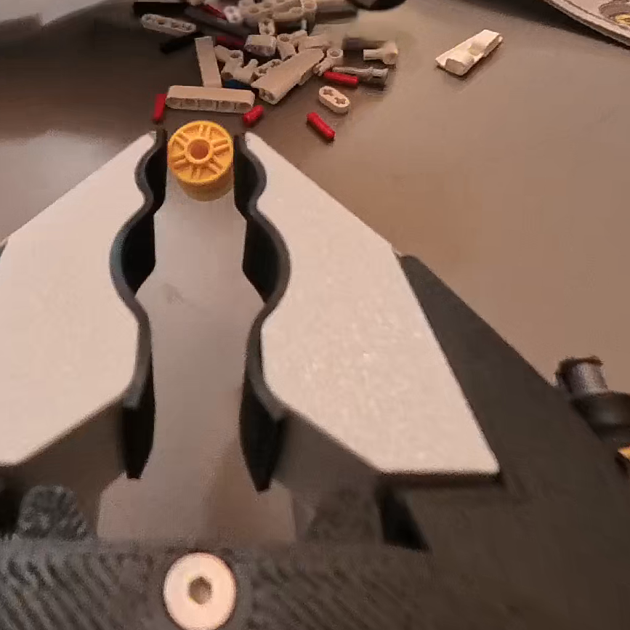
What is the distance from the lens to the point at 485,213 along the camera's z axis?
8.97 inches

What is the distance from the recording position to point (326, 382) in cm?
7.8

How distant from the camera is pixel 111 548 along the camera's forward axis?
5.6cm

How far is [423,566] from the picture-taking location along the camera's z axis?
0.199 feet

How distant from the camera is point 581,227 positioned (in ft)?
0.75

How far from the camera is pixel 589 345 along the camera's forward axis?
0.21 meters

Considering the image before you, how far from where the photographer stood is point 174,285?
0.20 m

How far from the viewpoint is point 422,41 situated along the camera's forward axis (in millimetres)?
276

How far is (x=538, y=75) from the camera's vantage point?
26.9 cm
